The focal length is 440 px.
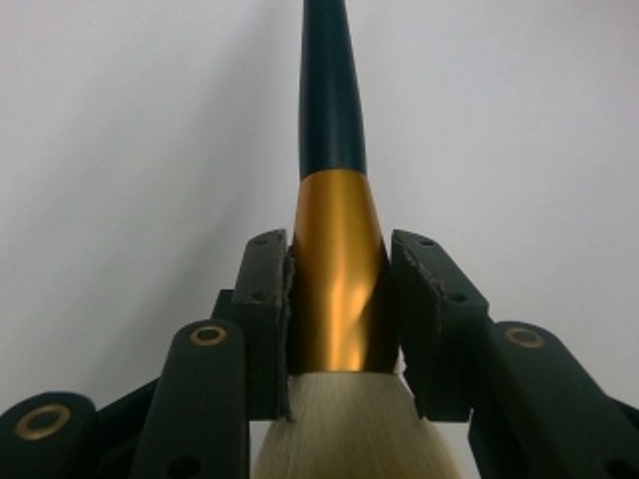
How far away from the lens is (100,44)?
0.183 metres

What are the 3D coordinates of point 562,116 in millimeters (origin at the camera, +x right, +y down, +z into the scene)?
(111, -57, 203)

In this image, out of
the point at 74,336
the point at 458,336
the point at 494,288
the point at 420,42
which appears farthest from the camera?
the point at 420,42

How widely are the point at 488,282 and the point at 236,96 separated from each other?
0.431 feet

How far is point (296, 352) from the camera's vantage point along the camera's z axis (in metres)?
0.078

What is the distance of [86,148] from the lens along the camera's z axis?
0.172 metres

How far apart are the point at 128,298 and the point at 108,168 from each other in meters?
0.054

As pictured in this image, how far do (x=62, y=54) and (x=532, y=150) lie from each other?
20.9 centimetres

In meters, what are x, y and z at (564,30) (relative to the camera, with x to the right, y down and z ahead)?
(0.118, -0.101, 0.214)

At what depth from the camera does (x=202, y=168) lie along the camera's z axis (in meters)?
0.176

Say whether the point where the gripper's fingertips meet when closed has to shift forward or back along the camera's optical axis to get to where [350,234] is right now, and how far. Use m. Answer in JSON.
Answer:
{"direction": "back", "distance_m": 0.031}

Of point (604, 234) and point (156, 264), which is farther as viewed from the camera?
point (604, 234)

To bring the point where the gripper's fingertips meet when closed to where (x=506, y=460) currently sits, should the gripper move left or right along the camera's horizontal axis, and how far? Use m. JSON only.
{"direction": "right", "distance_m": 0.022}

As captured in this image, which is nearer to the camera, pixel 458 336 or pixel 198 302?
pixel 458 336

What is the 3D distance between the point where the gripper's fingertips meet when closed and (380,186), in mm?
79

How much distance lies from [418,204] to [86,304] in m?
0.137

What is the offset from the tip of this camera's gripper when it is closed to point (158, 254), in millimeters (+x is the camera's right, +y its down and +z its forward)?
(-68, -2, 53)

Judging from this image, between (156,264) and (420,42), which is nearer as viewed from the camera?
(156,264)

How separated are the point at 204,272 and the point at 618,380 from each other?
0.171 meters

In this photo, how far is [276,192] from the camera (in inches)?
7.01

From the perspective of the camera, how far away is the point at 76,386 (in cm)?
15.2

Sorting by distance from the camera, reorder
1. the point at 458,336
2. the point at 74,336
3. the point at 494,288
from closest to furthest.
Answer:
the point at 458,336, the point at 74,336, the point at 494,288

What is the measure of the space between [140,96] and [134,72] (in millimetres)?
12

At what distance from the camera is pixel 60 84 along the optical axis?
0.580ft

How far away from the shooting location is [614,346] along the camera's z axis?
0.181m

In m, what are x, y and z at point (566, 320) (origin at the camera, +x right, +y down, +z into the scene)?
(0.101, 0.033, 0.181)

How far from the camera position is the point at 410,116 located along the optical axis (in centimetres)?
19.3
